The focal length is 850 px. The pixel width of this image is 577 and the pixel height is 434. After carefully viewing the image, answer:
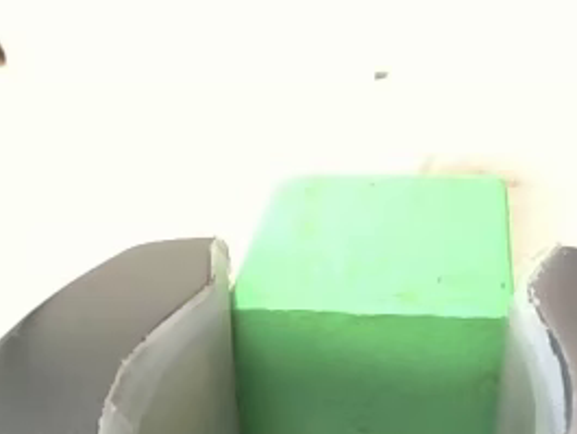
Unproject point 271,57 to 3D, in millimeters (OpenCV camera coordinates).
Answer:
(-5, -43, 242)

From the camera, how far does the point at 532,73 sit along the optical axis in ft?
0.770

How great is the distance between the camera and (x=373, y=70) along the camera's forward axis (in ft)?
0.786

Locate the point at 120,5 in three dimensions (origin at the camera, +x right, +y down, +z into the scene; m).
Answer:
(-0.047, -0.058, 0.241)

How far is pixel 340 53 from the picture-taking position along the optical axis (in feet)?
0.784

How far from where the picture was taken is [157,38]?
24.4 cm

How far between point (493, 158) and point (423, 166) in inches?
0.75

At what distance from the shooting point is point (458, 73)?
0.778 feet

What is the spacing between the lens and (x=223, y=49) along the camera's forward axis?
0.242 meters

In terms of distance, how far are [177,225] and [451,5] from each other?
4.02 inches

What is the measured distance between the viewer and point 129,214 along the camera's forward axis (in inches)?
10.55

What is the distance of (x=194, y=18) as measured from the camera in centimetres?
24.0

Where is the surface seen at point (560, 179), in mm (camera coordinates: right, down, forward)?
(76, -10, 245)

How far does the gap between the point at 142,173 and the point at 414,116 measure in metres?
0.083

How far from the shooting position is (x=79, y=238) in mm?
274
